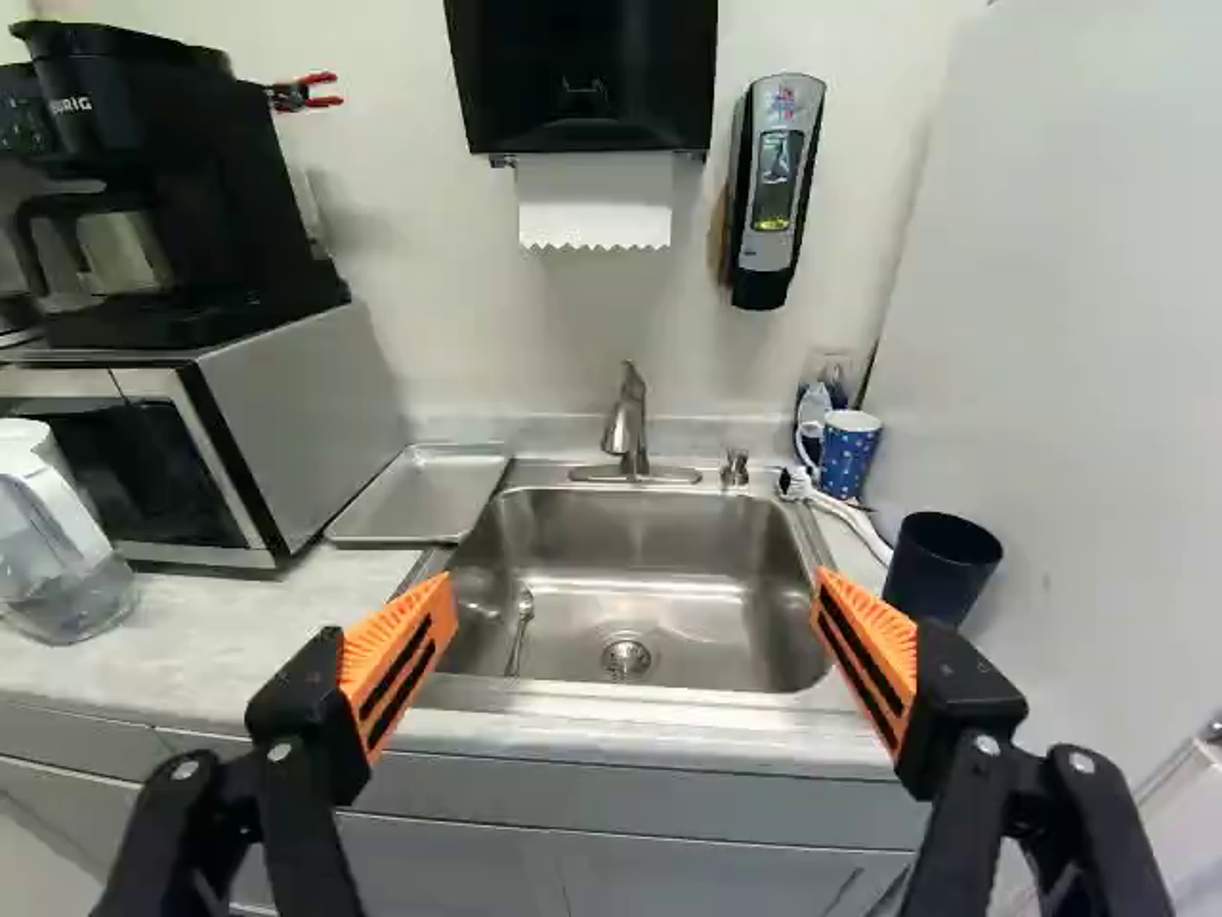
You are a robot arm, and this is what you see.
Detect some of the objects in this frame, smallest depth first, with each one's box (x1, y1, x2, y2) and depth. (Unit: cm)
black cup: [882, 512, 1002, 627], 43.0 cm
black paper towel dispenser: [445, 0, 718, 155], 49.7 cm
silver microwave: [0, 304, 407, 567], 56.5 cm
metal faucet: [569, 361, 701, 483], 62.6 cm
blue patterned mug: [817, 409, 882, 501], 73.9 cm
white dish brush: [779, 466, 894, 565], 78.3 cm
metal tray: [325, 443, 510, 548], 82.0 cm
stainless steel sink: [439, 462, 829, 693], 91.3 cm

